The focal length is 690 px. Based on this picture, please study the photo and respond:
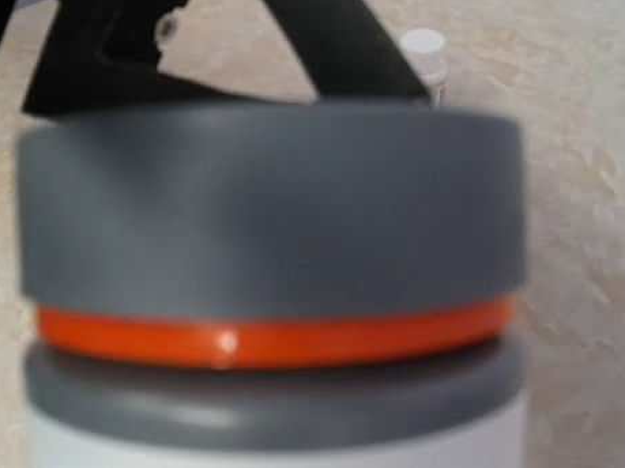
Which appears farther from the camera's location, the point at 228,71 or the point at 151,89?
the point at 228,71

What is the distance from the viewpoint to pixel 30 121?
0.49 m

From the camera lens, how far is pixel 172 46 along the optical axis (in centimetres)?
54.7

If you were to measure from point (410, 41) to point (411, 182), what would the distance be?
40.6 cm

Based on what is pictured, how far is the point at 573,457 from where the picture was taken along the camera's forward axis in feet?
1.02

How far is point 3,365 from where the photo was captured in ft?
1.17

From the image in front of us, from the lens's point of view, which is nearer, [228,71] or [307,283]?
[307,283]

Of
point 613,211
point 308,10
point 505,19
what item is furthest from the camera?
point 505,19

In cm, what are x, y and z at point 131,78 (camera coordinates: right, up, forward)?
(-3.1, 2.7, 11.5)

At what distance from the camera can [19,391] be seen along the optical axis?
34.6cm

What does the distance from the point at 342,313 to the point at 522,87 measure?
1.586ft

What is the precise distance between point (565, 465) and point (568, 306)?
93mm

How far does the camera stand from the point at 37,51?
55.9cm

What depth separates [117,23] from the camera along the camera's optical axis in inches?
4.59

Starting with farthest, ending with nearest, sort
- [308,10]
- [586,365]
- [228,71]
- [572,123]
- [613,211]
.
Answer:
[228,71], [572,123], [613,211], [586,365], [308,10]

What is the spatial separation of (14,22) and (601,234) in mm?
524

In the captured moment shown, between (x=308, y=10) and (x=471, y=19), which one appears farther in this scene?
(x=471, y=19)

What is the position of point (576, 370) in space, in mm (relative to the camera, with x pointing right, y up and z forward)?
(136, -69, 341)

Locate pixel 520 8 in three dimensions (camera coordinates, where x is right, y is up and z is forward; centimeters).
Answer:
(17.7, 19.1, 56.6)

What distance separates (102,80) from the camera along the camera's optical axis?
118 millimetres

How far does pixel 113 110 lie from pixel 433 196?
81 mm

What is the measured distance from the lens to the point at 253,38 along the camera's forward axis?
0.55 meters

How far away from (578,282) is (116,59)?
32.2 cm
